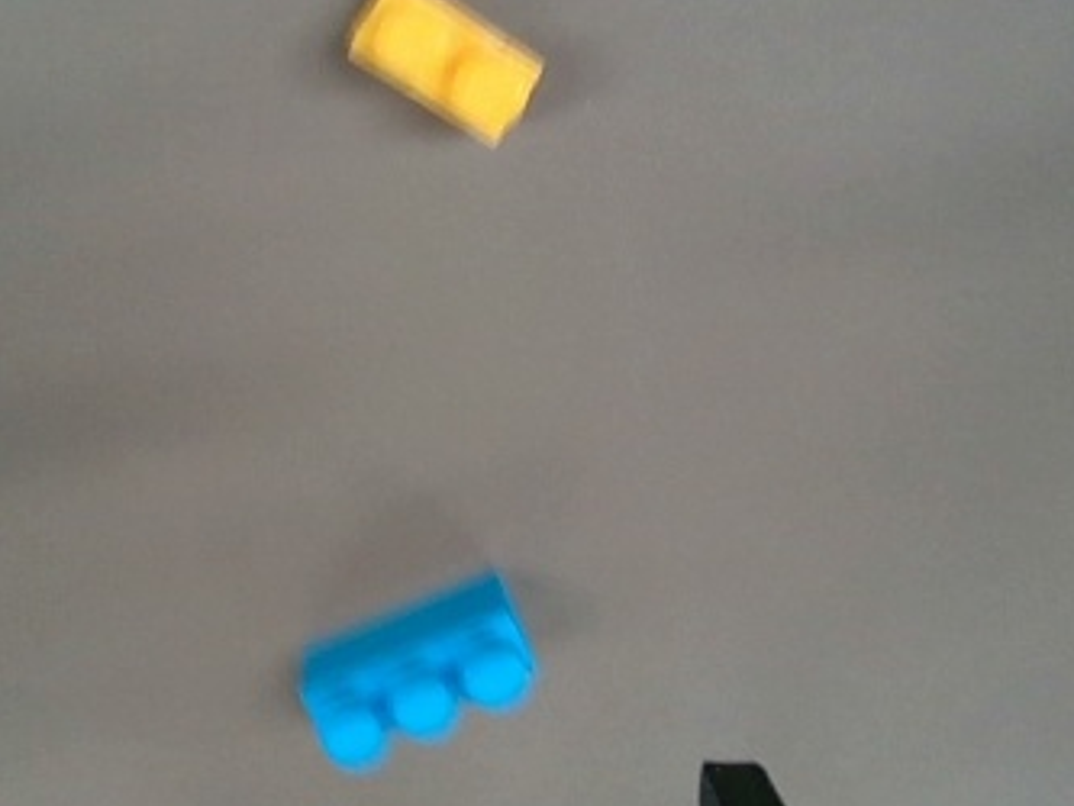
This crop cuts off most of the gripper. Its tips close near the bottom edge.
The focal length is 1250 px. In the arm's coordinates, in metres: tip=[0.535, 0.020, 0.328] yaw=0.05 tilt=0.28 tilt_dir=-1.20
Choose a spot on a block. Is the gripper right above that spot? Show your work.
Block: pixel (417, 40)
Where the gripper would land: (307, 179)
Gap right in the image ≈ 0.040 m
Gap up in the image ≈ 0.057 m
Image right, in the arm's axes = (cos(yaw), sin(yaw)) = (cos(0.05), sin(0.05)) = (0.999, 0.050)
Image up, in the arm's axes = (-sin(yaw), cos(yaw)) = (-0.050, 0.999)
Move = gap right × image right + gap up × image up = 0.040 × (0.999, 0.050) + 0.057 × (-0.050, 0.999) = (0.037, 0.059) m
Target = tip + move = (0.535, 0.020) + (0.037, 0.059) = (0.572, 0.079) m
Length of the move = √(0.037² + 0.059²) = 0.070 m
Lined up (within 0.02 m)? 0.070 ≥ 0.02, so no
